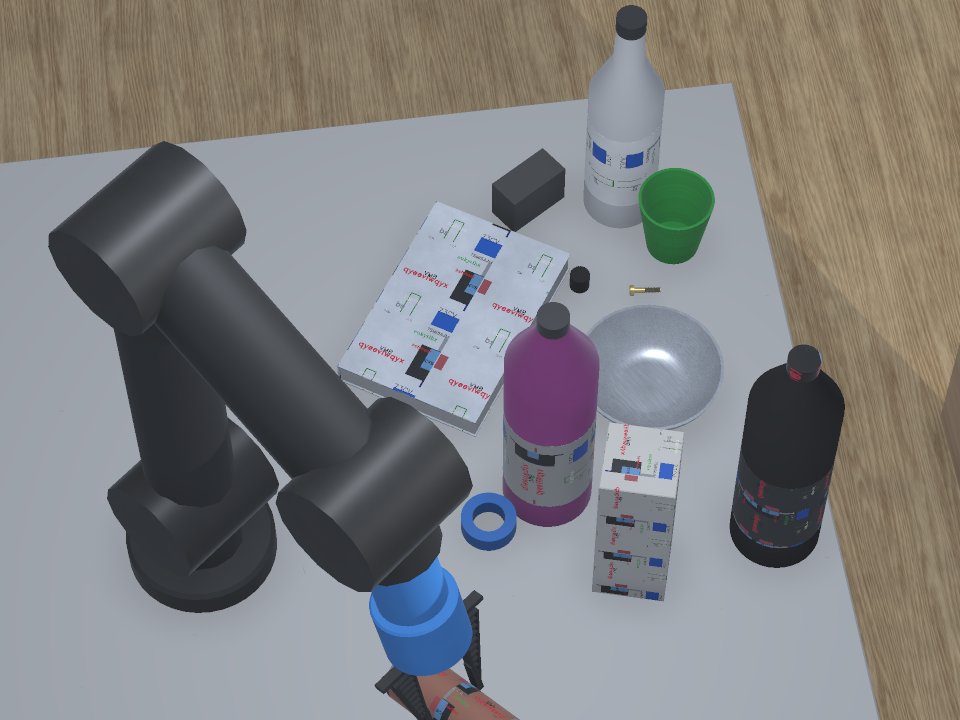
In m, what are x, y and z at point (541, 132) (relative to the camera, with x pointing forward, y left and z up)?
(3.034, -0.066, 0.243)

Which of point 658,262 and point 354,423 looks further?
point 658,262

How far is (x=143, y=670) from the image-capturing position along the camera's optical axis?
8.848ft

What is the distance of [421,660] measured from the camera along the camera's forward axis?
7.986 ft

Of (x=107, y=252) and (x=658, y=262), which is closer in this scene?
(x=107, y=252)

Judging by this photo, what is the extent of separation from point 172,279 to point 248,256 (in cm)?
67.4

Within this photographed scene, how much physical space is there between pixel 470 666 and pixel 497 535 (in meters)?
0.237

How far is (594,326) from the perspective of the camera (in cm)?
285.2

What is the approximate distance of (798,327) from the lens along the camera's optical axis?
384.9 cm

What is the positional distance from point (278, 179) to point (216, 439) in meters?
0.528

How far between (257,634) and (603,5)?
1.676 m

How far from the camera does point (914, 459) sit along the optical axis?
373.8 cm

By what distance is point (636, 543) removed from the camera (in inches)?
104.14

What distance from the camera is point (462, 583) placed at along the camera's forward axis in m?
2.746

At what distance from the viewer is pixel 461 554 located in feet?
9.064

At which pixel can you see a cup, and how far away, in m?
[675,213], 2.958 m

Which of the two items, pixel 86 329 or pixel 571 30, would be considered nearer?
pixel 86 329

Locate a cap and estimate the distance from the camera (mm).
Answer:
[579, 279], 2909 mm

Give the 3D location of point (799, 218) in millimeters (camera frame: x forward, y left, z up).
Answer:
(3944, -444, 196)
